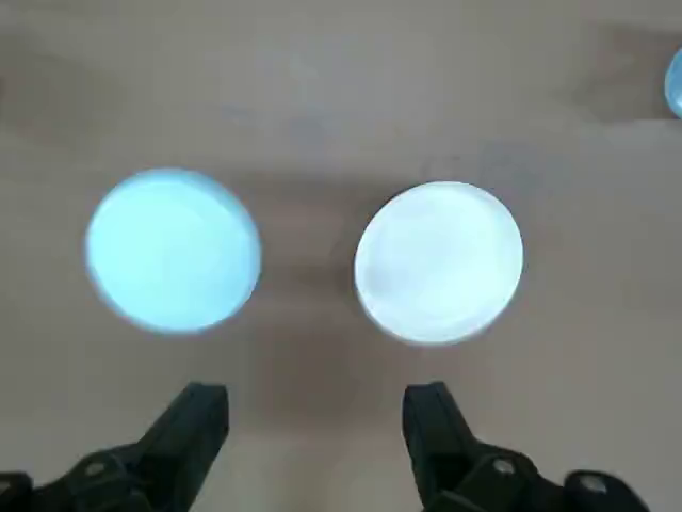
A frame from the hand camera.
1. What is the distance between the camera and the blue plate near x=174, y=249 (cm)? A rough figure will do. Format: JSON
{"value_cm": 41}
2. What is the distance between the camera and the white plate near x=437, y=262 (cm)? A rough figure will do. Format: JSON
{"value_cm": 46}
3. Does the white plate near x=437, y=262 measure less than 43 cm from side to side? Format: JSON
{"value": true}
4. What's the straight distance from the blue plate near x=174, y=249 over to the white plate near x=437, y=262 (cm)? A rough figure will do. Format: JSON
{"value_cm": 28}
